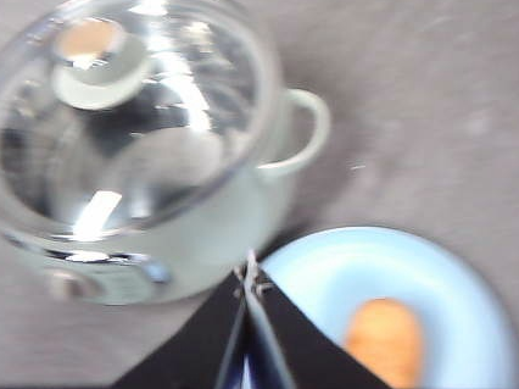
Would the potato near x=388, y=340 be left of centre in a horizontally flipped copy of this image? Format: JSON
Answer: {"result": "yes"}
Sorting objects by depth in ascending order, with depth measured from the camera, which comes first, the potato near x=388, y=340 or the steamer near x=135, y=142? Format: JSON
Answer: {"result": "the potato"}
Would the steamer near x=135, y=142 sit on the right once the photo is rotated through 180 degrees? Format: JSON
Answer: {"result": "yes"}
Suppose I rotate this shot 90° counterclockwise to make it portrait. Will the potato near x=388, y=340 sit lower or higher in the frame than the steamer near x=135, y=142? Format: JSON
Answer: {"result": "higher"}
With two side-by-side cameras at this spot, which would have the smaller pixel offset between views: the steamer near x=135, y=142 or the potato near x=388, y=340? Format: JSON
Answer: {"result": "the steamer"}
If you slide a card upward over the picture from the bottom, which of the steamer near x=135, y=142 or the potato near x=388, y=340 disappears sooner? Format: JSON
Answer: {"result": "the potato"}
